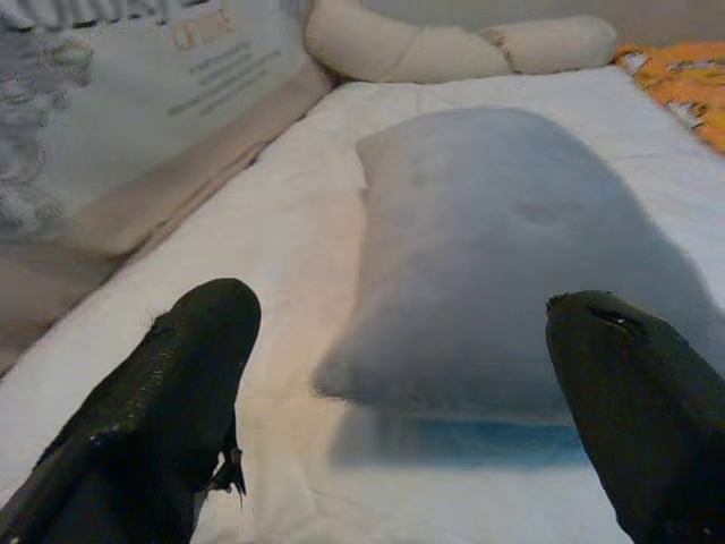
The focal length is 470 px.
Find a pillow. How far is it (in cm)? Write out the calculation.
Position in the image: (496, 215)
Endpoints: (363, 256), (697, 278)
Size in pixels = √((697 - 363)² + (278 - 256)²) = 335 px
Real size ≈ 22.0 cm
Distance from the camera = focal length × real size / size in pixels = 470 × 22.0 / 335 = 30.9 cm
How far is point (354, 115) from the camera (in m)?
0.95
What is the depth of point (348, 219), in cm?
60.3
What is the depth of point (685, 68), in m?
0.94
